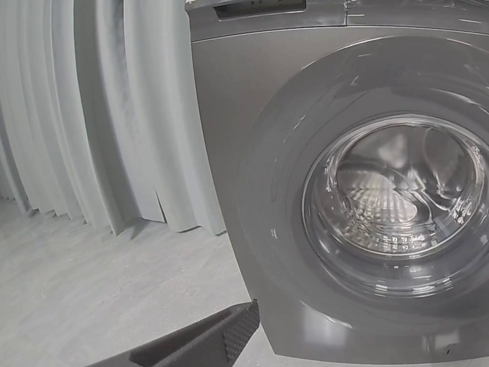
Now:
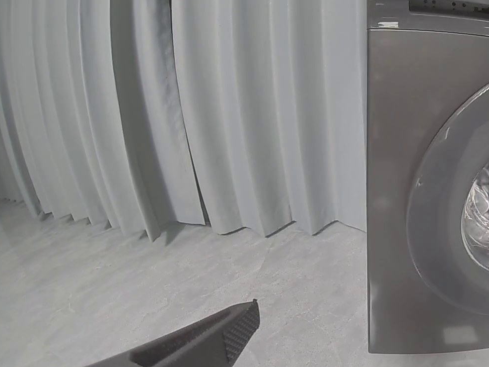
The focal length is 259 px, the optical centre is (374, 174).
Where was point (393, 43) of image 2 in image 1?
[203, 53]
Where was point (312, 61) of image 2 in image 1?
hidden
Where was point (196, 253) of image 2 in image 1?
[153, 248]
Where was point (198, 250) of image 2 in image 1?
[155, 246]
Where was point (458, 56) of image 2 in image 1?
[268, 55]
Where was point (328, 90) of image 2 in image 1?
hidden
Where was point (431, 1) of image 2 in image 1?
[233, 5]
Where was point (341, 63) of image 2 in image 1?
hidden
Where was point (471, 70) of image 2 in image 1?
[283, 67]
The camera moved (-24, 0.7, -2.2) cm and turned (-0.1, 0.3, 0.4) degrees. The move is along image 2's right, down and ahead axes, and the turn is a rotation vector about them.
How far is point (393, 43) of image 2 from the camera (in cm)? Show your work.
Same point in image 1: (203, 53)
Lens distortion: too large to triangulate
Estimated depth ≈ 30.3 cm
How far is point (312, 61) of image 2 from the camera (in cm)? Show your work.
Same point in image 1: hidden, so can't triangulate
Estimated depth ≈ 81.0 cm
